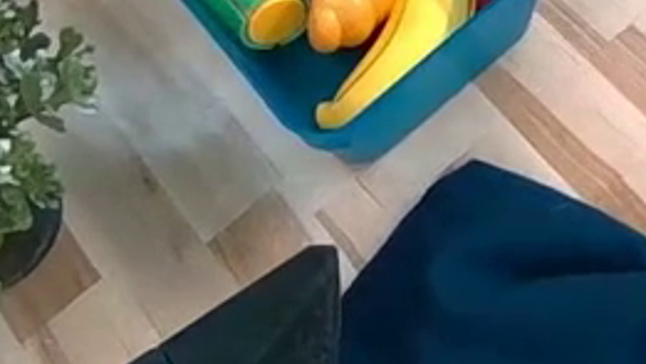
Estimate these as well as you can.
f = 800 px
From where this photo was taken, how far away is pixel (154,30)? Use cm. About 40.0 centimeters
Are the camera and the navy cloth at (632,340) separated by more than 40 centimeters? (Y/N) N
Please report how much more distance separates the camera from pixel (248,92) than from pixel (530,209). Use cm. About 7.1 centimeters
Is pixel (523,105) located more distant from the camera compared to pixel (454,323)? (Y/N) Y
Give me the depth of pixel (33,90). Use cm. About 26.0 centimeters
